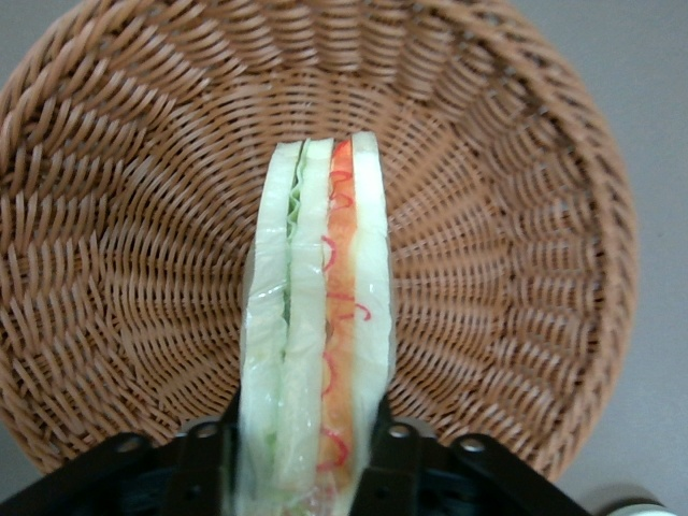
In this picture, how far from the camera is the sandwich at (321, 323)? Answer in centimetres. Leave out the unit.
13.5
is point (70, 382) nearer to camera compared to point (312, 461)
No.
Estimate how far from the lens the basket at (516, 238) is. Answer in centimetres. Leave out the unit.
21.7
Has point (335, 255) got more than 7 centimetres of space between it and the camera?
Yes.
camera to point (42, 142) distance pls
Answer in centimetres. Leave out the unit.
17.6
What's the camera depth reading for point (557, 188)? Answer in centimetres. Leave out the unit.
18.8
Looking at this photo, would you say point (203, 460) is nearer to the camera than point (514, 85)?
Yes.
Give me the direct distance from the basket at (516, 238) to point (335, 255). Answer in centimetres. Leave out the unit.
11.9
